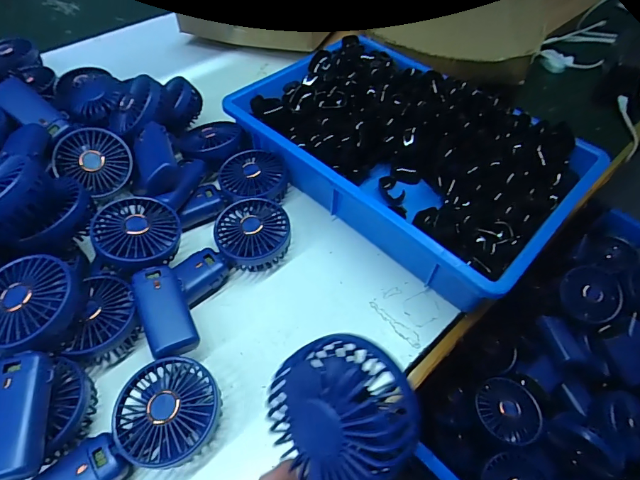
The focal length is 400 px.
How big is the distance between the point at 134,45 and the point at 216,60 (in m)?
0.171

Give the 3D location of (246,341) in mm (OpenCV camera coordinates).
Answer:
(-77, 107, 420)

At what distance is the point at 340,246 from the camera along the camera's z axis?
50.2cm

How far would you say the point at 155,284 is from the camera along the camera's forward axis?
0.391m

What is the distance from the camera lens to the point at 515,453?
52.9cm

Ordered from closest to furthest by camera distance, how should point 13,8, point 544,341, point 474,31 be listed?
point 544,341
point 474,31
point 13,8

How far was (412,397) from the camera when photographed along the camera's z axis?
0.222m

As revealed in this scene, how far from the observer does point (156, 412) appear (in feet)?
1.091

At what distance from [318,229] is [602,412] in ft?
1.543

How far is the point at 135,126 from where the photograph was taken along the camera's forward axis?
19.32 inches

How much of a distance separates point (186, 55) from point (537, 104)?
67.1 cm

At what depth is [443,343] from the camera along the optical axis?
44.5cm

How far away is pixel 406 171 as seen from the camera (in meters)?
0.577

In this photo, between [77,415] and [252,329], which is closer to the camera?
[77,415]

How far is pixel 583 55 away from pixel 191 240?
2.911 feet

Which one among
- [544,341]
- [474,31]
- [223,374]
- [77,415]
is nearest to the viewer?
[77,415]

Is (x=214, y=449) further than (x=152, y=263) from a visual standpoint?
No

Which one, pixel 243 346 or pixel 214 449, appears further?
pixel 243 346

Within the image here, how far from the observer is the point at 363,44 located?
62.7 centimetres

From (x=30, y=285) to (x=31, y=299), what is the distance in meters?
0.013

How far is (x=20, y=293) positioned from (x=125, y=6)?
884 millimetres

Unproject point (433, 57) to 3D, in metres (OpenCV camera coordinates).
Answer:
(0.195, -0.314, 0.689)

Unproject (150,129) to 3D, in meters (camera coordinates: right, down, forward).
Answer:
(-0.205, -0.134, 0.483)
